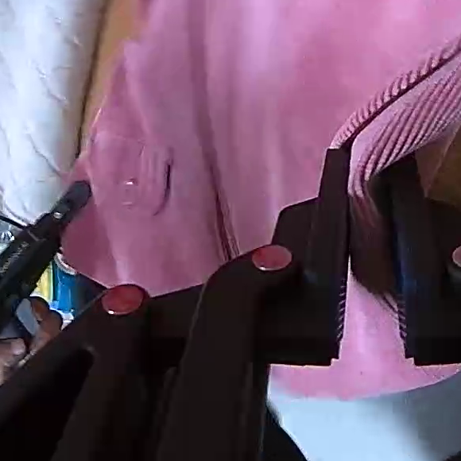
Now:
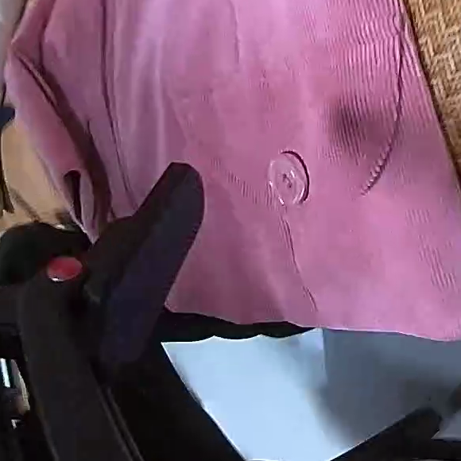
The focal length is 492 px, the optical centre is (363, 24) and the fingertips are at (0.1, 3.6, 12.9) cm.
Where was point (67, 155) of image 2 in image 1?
[164, 200]
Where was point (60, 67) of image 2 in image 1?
[149, 105]
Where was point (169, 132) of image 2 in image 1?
[284, 160]
